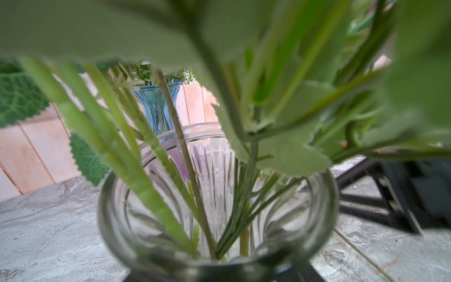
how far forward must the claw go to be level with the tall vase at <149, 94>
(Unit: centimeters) 22.5 cm.
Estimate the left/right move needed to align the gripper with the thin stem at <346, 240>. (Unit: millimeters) 200 mm to the right.
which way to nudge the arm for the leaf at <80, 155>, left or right Left.
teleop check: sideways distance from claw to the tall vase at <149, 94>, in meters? 0.128 m to the left.
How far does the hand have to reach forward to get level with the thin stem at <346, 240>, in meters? 0.098 m.
